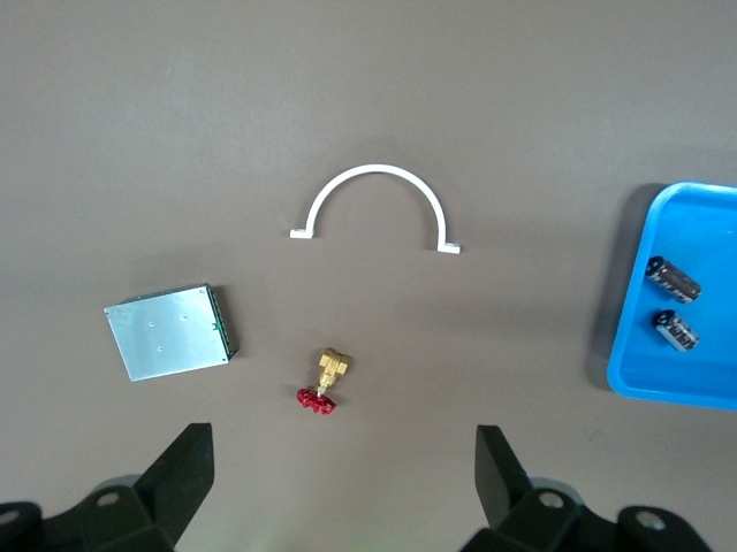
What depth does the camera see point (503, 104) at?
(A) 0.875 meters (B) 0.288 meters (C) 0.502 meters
(C)
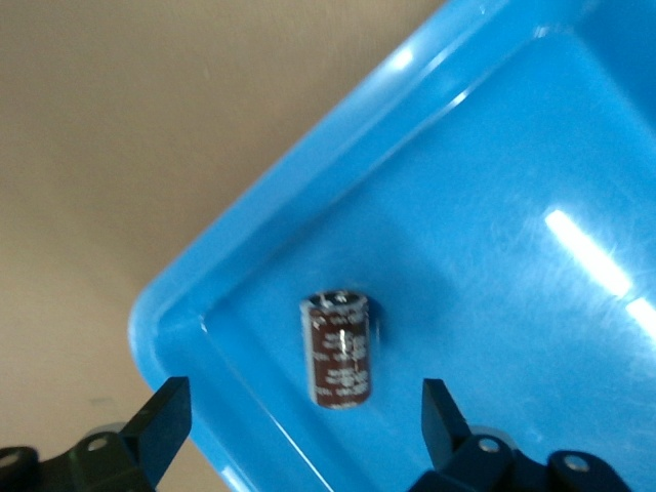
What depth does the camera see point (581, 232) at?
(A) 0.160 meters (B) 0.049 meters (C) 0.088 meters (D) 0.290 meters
(A)
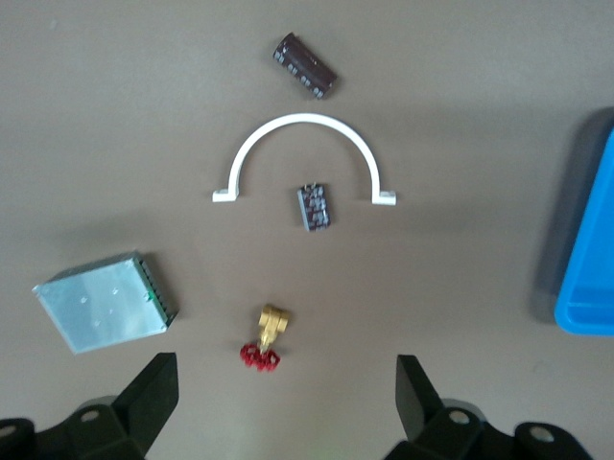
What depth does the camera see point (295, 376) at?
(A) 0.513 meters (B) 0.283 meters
(A)
